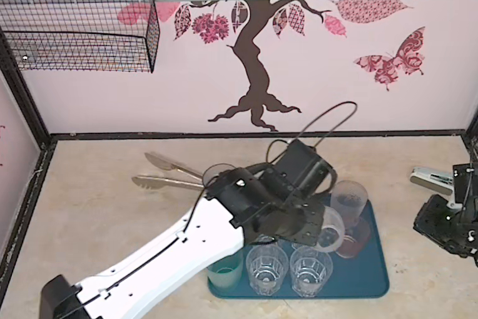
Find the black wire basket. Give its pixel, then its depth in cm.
(27, 19), 95.2 cm
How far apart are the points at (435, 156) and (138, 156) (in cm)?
77.9
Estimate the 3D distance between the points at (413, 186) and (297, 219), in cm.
60.1
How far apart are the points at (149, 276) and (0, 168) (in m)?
0.768
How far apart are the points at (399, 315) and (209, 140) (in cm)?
64.2
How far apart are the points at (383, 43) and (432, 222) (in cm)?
51.4
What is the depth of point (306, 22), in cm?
103.7
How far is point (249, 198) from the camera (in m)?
0.517
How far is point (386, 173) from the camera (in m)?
1.157
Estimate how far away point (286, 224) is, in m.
0.603
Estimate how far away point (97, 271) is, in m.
0.977
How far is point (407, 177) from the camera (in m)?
1.136
